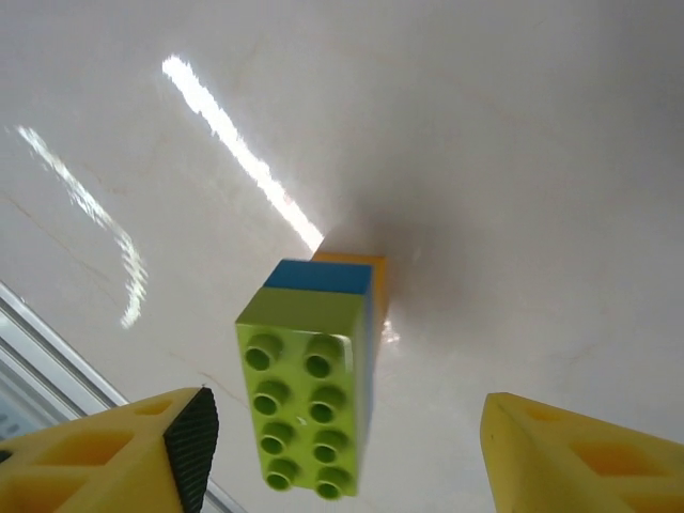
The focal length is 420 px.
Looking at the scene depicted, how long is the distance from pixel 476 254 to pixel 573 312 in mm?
47

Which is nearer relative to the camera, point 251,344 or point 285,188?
point 251,344

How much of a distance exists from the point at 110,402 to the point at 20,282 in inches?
3.57

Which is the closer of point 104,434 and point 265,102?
point 104,434

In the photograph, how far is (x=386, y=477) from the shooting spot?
24.0 centimetres

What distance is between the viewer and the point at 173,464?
0.074 m

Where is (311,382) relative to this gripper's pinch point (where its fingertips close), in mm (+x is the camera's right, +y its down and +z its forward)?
(-9, 0, 20)

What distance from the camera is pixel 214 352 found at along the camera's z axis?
0.738 ft

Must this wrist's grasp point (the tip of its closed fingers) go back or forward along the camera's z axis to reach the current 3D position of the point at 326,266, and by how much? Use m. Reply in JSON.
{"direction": "forward", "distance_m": 0.045}

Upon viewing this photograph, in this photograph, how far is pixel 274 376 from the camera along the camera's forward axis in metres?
0.115

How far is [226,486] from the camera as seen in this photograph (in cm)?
27.9

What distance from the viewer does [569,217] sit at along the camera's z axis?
0.506 ft

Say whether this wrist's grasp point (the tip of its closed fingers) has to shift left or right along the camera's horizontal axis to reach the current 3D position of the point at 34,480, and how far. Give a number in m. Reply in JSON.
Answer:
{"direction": "left", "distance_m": 0.044}

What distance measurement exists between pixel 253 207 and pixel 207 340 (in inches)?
3.30

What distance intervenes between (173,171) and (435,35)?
4.65 inches

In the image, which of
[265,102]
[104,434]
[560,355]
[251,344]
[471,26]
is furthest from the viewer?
[560,355]

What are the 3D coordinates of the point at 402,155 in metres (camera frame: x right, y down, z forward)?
(0.023, -0.038, 0.157)

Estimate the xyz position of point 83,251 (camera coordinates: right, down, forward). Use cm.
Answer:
(-13.1, -0.3, 21.3)

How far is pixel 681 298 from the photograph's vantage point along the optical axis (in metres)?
0.158

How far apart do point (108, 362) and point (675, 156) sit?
11.40 inches

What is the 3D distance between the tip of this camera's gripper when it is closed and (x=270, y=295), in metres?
0.043

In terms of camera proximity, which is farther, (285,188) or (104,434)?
(285,188)

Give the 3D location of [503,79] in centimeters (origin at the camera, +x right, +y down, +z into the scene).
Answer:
(5.5, -5.9, 13.9)

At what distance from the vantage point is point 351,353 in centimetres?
10.9

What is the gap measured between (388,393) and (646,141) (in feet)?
0.495

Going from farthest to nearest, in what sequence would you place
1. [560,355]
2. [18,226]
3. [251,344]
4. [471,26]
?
[18,226] > [560,355] > [471,26] > [251,344]

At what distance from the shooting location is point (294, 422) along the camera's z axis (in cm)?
12.1
